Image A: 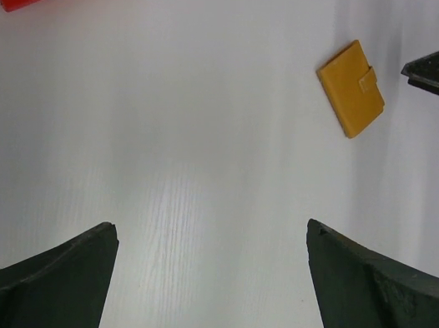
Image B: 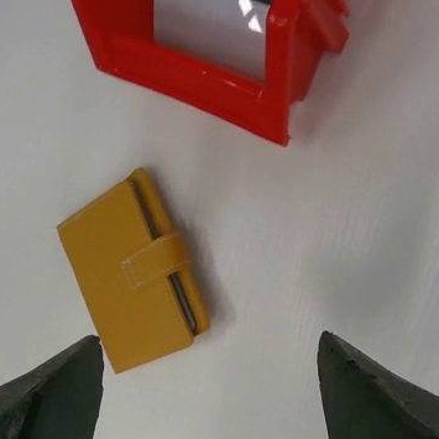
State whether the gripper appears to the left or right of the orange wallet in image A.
Left.
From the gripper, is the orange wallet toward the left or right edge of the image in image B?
Left.
